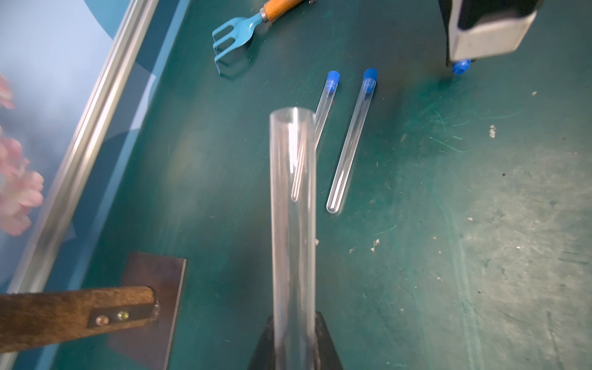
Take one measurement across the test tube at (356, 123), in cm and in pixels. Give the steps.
Physical size: about 16.1 cm
Edges: (331, 213), (372, 68)
Size in pixels = sqrt((372 - 331)^2 + (213 - 68)^2) = 151 px
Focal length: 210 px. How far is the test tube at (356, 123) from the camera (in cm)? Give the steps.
Depth = focal length * physical size / size in pixels = 210 * 16.1 / 151 = 22.4 cm
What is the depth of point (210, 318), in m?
0.259
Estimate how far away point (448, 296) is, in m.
0.172
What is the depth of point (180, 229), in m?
0.315
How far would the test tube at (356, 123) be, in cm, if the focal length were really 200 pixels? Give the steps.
Depth = focal length * physical size / size in pixels = 200 * 16.1 / 151 = 21.3 cm
